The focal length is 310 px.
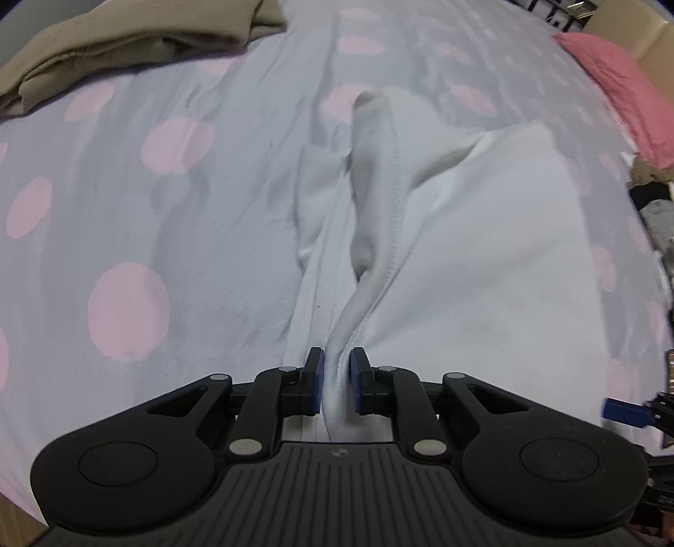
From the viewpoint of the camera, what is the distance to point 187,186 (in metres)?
0.220

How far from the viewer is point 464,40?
1.422ft

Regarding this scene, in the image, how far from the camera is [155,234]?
7.97 inches

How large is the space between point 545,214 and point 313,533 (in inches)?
9.10

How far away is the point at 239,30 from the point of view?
0.872 ft

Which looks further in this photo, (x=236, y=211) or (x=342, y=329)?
(x=236, y=211)

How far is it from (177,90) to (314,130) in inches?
6.44

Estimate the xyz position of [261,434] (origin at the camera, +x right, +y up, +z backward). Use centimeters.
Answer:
(-1.7, -3.5, -6.3)

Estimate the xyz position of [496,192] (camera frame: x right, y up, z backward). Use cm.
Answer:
(10.6, 5.8, -18.3)

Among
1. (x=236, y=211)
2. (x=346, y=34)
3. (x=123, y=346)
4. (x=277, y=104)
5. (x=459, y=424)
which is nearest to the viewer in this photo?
(x=459, y=424)

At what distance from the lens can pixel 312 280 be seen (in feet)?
0.549

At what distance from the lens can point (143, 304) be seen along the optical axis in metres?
0.186

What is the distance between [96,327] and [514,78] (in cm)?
68.0

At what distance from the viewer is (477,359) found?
0.503ft

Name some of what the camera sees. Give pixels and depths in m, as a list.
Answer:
- white garment (463,252): 0.167 m

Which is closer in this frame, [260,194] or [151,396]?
[151,396]

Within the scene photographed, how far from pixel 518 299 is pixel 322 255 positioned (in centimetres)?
12.1

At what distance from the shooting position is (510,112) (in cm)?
35.0
